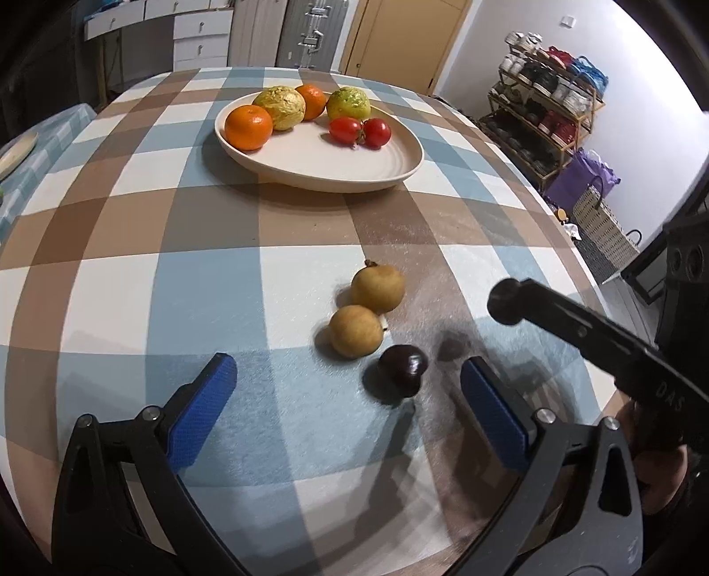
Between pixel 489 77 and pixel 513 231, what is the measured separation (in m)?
2.253

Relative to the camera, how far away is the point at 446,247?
205 mm

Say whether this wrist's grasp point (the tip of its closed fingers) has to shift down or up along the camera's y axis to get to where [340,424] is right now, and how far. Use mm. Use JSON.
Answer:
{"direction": "down", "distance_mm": 34}

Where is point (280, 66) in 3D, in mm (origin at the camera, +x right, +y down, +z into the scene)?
(-408, -1289, 1260)

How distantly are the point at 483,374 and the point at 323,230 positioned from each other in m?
0.132

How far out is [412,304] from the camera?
0.540ft

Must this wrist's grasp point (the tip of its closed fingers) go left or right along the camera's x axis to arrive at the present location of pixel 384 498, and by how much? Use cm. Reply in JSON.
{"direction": "right", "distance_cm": 1.8}

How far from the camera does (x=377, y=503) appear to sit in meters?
0.094

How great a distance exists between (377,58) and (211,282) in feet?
8.184

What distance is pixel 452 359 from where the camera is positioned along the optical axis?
0.149 metres

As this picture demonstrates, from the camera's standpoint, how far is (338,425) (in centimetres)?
11.4

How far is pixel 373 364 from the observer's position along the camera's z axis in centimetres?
13.6

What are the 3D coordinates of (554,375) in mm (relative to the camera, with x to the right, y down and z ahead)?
(165, 78, 160)

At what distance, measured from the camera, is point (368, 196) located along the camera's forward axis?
0.704ft

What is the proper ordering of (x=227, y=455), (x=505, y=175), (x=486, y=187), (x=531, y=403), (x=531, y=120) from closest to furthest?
(x=227, y=455), (x=531, y=403), (x=486, y=187), (x=505, y=175), (x=531, y=120)

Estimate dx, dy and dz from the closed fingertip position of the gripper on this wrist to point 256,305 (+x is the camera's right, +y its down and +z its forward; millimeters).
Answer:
(-48, -20, 8)

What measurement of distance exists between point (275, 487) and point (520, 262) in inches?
10.37

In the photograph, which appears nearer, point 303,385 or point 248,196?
point 303,385

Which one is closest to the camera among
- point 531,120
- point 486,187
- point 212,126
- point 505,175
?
point 212,126

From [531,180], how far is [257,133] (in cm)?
168.3

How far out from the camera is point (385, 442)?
114 mm

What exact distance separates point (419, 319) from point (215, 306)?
4.58 inches

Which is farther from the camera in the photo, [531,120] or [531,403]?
[531,120]

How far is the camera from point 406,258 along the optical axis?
0.186m

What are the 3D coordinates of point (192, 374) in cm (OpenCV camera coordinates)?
(-7.4, 4.6, 10.8)

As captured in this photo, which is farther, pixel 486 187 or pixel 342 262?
pixel 486 187

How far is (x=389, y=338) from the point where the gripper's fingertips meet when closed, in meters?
0.029
